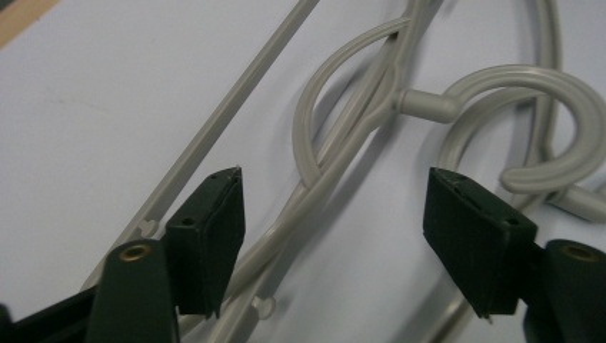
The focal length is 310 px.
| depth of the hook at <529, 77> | 0.133 metres. |
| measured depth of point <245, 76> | 0.210 metres. |
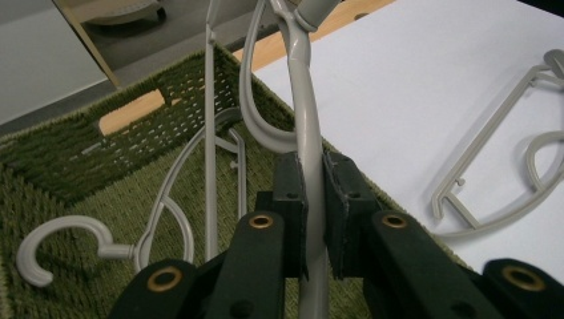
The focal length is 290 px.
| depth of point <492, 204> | 0.333 metres. |
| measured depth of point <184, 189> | 0.356 metres. |
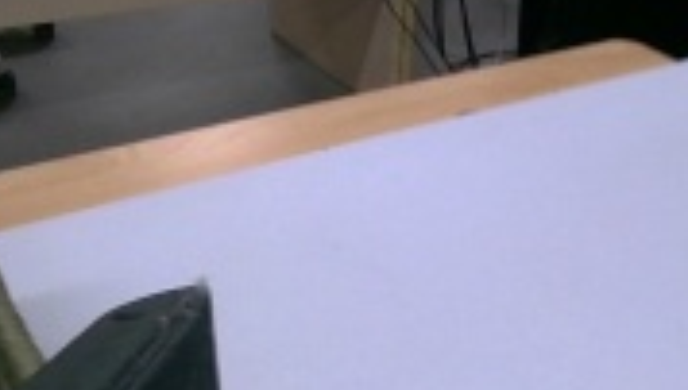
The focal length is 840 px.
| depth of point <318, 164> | 0.520 metres. |
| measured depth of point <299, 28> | 2.137 metres. |
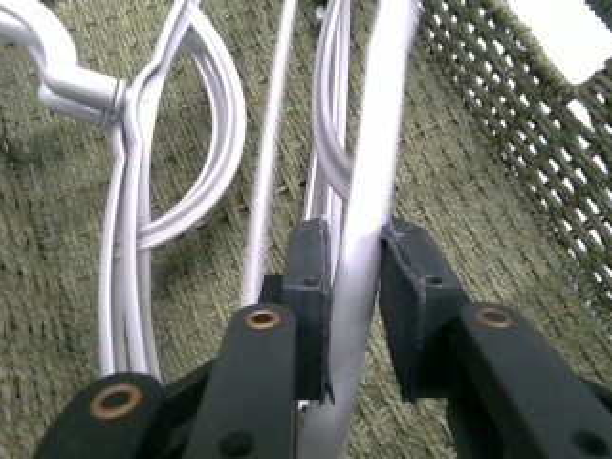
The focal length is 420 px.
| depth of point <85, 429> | 0.053 metres. |
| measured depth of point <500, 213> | 0.234 metres. |
